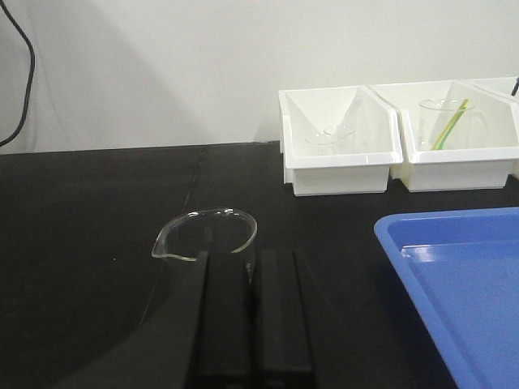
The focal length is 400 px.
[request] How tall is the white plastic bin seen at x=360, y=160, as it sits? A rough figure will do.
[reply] 11 cm
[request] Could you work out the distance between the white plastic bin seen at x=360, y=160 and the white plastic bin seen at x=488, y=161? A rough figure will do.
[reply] 17 cm
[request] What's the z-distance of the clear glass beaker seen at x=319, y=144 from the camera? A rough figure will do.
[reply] 71 cm
